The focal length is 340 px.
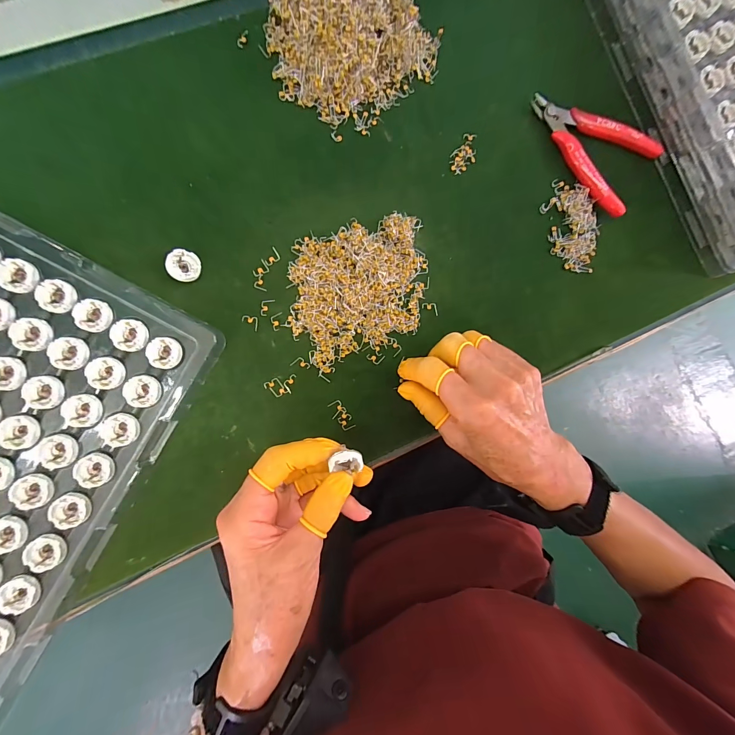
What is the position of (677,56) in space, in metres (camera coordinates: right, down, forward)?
(0.263, -0.264, 0.285)

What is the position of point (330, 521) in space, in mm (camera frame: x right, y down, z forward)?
(-23, 96, 209)

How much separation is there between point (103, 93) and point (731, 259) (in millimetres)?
536

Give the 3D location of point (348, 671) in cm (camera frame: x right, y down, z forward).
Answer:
(-1.4, 22.2, 24.6)

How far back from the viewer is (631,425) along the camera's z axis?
1.09 metres

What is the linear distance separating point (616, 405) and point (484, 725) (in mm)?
1166

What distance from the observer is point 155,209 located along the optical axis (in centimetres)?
25.7

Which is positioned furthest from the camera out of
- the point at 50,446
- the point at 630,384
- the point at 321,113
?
the point at 630,384

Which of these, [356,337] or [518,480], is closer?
[518,480]

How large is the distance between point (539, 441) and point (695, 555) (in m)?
0.19

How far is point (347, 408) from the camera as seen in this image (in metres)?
0.27

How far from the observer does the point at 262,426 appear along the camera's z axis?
0.866 feet

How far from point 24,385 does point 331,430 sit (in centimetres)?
21.5

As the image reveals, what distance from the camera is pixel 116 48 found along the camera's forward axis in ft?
0.86

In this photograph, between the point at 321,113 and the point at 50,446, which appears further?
the point at 321,113

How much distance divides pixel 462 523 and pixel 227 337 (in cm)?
31.1

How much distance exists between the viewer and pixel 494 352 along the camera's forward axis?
23.8 cm

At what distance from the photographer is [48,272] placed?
0.782ft

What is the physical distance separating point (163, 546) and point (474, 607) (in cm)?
24.3

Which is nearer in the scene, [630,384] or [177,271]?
[177,271]

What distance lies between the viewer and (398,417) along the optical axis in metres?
0.28

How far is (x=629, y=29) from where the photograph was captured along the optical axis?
295mm

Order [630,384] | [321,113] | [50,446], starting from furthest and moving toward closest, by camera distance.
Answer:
[630,384] > [321,113] > [50,446]
